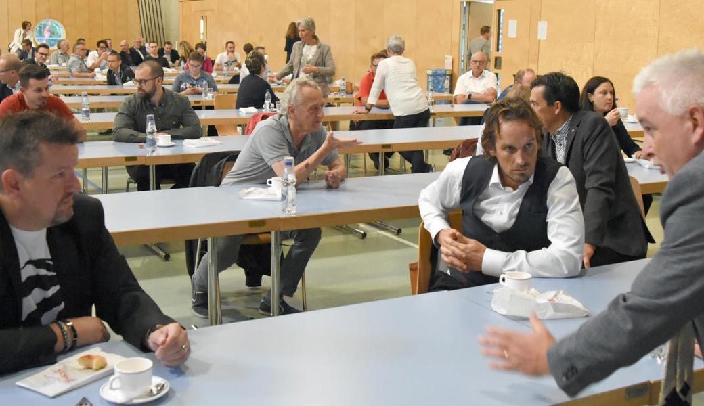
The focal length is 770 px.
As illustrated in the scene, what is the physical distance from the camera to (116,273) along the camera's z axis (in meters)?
2.19

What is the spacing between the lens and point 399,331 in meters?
2.12

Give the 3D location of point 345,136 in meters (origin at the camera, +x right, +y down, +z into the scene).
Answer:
(-0.05, -0.56, 6.40)

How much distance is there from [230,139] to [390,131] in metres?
1.49

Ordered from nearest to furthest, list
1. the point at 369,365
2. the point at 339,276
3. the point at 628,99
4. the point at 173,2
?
the point at 369,365
the point at 339,276
the point at 628,99
the point at 173,2

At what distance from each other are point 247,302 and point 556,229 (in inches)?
85.8

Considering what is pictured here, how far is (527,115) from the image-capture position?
2.93m

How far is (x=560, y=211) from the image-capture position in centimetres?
280

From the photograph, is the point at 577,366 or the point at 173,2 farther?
the point at 173,2

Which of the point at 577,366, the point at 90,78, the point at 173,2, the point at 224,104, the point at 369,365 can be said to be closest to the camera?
the point at 577,366

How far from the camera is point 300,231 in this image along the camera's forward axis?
409 cm

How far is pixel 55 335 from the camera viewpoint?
1891 mm

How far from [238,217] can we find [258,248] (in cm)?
82

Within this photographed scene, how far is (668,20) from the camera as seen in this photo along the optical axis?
33.6ft

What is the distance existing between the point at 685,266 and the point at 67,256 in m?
1.54

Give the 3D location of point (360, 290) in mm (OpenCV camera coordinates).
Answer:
(52, 542, 4746)

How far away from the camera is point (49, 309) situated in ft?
6.74

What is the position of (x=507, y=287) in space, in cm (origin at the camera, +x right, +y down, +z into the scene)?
(47, 25, 232)

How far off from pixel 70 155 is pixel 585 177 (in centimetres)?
242

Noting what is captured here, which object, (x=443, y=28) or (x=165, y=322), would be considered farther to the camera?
(x=443, y=28)

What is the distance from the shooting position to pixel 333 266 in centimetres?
524

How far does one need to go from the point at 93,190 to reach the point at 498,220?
525 centimetres

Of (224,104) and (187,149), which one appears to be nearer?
(187,149)
